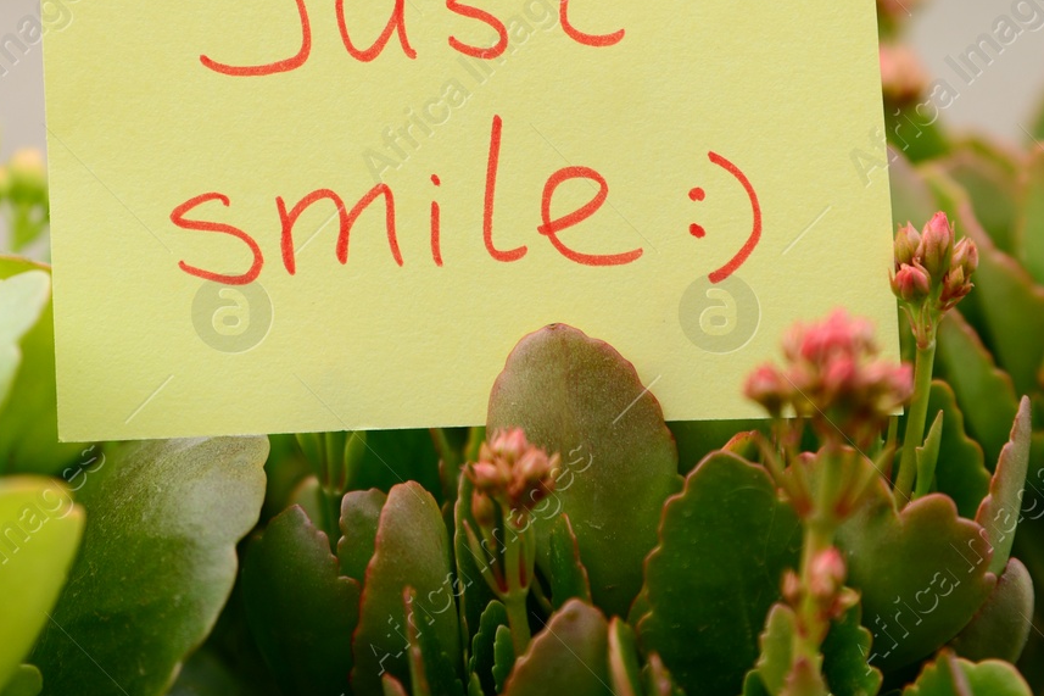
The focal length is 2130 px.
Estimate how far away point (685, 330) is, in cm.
25.4
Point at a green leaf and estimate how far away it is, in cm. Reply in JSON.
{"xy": [592, 447], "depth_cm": 24.1}
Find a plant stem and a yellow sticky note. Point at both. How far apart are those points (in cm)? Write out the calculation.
Plant stem: pixel (915, 421), depth ≈ 23.9 cm
Yellow sticky note: pixel (452, 92), depth ≈ 25.8 cm
Gap in the image plane ≈ 6.4 cm
Depth gap = 25.8 - 23.9 = 1.9 cm
Distance = √(gap in the image plane² + depth gap²) = √(6.4² + 1.9²) = 6.7 cm
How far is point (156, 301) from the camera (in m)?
0.256
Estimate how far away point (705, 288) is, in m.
0.256
